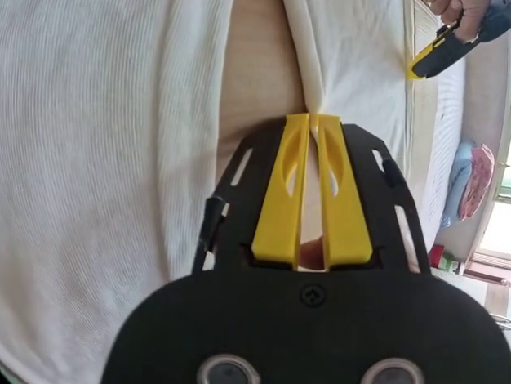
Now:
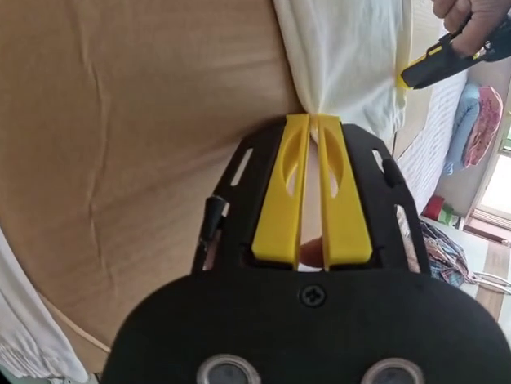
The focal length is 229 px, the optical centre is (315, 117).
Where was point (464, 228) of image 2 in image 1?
[463, 272]
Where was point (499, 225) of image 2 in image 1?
[498, 266]
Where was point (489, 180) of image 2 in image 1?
[486, 226]
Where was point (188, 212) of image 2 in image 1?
hidden
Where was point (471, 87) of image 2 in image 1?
[464, 146]
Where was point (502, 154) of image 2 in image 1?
[497, 201]
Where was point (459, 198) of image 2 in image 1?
[458, 245]
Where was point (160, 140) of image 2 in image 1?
hidden
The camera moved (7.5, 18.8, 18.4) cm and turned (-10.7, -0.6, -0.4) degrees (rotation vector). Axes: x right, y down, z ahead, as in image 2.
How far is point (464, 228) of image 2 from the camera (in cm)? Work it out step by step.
In image 1: (463, 272)
Lens distortion: too large to triangulate
Depth by eye: about 221.4 cm
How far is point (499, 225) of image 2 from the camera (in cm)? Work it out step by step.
In image 1: (498, 266)
Lens distortion: too large to triangulate
Depth by eye: about 211.9 cm
